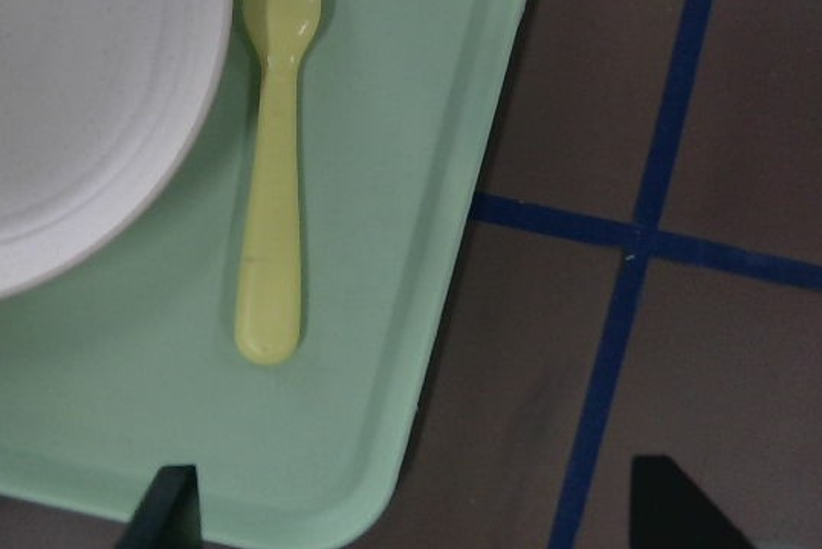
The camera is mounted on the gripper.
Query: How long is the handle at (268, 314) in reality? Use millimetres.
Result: Probably 99 mm.
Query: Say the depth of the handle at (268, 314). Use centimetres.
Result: Estimated at 23.7 cm.
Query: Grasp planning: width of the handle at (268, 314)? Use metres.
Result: Around 0.017 m, I'd say.
